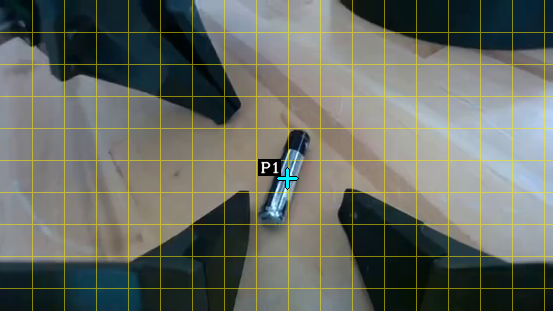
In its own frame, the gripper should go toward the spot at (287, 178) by 0.6 centimeters to the left and 0.9 centimeters up.
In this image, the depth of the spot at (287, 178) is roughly 11.1 centimeters.
